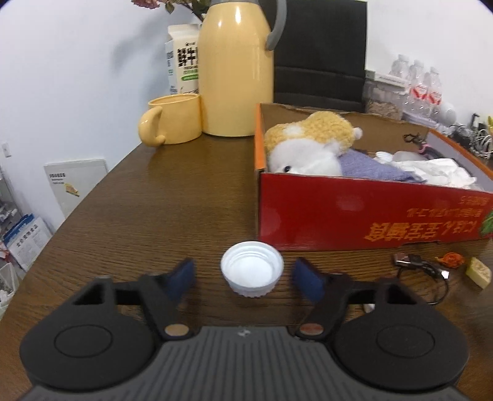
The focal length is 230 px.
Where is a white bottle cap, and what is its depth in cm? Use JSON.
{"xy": [252, 266], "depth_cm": 15.1}
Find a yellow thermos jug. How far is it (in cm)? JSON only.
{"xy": [237, 41], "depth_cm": 30.0}
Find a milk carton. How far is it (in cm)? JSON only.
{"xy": [182, 55], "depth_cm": 37.9}
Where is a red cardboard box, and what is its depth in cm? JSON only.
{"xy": [303, 212], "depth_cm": 15.3}
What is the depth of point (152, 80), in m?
0.571
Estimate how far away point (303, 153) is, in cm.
17.9
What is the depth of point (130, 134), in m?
0.677
